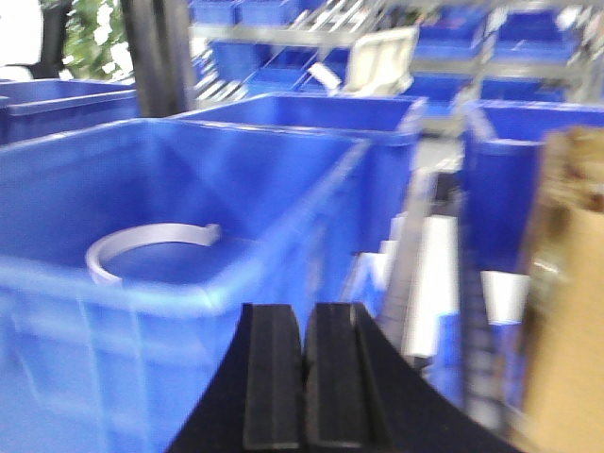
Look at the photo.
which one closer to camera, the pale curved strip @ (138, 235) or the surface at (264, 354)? The surface at (264, 354)
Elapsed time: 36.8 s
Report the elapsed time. 36.8 s
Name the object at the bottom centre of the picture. The dark gripper jaws
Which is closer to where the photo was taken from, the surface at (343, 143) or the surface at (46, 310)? The surface at (46, 310)
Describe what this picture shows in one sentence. A dark two-part gripper points toward a blue bin holding a pale curved piece, with more blue bins, upright posts and a brown object around it.
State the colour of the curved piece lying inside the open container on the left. The curved piece is white.
